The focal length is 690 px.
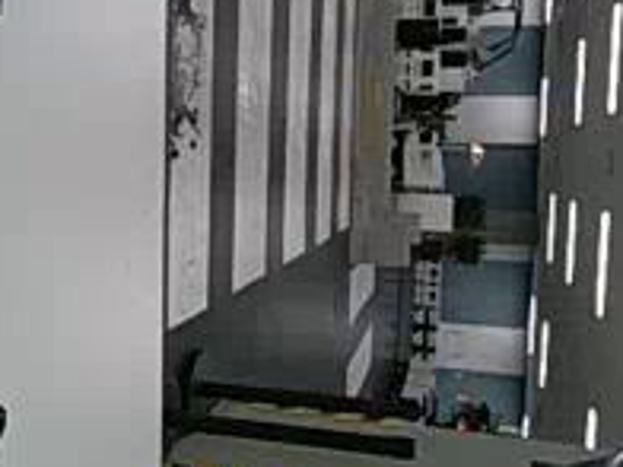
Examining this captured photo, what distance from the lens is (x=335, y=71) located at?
17.739 ft

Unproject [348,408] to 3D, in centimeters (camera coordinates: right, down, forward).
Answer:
(13.0, 65.4, 263.5)

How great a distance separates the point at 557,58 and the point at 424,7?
3472mm

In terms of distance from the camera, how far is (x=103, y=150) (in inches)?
18.87

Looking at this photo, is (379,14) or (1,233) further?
(379,14)

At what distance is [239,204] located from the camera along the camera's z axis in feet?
10.57

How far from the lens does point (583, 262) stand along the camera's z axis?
9.34 metres

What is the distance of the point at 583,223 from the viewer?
942.1 centimetres

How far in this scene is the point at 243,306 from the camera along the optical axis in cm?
335.6

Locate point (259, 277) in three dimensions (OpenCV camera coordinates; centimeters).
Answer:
(-28.2, 23.2, 362.5)

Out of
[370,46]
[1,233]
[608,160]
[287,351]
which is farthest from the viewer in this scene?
[608,160]

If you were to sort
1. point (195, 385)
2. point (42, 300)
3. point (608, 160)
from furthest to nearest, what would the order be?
point (608, 160) → point (195, 385) → point (42, 300)

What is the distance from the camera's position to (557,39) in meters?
11.17

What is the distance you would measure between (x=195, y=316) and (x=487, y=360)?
1049.8cm

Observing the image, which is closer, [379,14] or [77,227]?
[77,227]

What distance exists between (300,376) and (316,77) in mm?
2052

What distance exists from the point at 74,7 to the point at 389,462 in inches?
95.19

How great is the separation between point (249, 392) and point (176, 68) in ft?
4.17

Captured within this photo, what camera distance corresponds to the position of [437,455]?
2.68 m

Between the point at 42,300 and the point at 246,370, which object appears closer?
the point at 42,300

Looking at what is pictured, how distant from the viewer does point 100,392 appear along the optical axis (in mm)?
493

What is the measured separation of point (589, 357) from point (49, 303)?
29.183 feet

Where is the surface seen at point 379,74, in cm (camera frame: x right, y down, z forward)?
(69.5, -165.8, 721.0)
